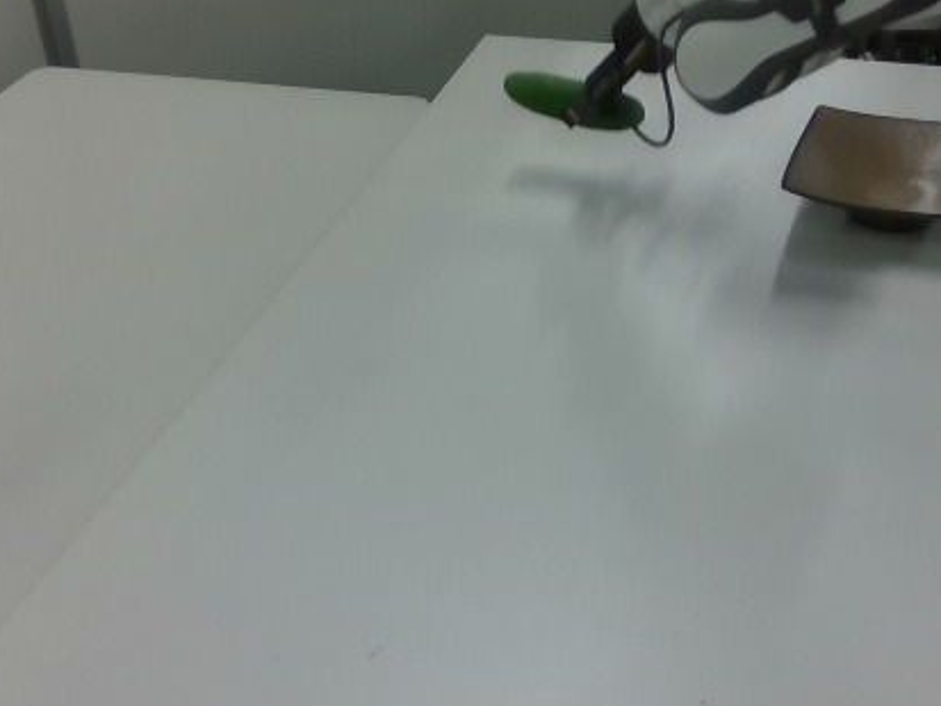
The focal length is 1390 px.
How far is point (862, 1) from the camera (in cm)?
110.6
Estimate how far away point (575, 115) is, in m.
1.491
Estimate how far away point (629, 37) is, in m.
1.380
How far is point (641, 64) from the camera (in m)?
1.394
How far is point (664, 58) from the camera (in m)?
1.383
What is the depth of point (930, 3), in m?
1.085
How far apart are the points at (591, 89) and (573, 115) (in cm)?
8.2
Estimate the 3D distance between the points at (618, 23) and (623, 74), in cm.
5.0
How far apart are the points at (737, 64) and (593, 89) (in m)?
0.238
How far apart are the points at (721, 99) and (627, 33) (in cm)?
19.7
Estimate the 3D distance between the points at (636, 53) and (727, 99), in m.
0.193
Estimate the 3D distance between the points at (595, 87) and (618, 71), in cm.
3.0
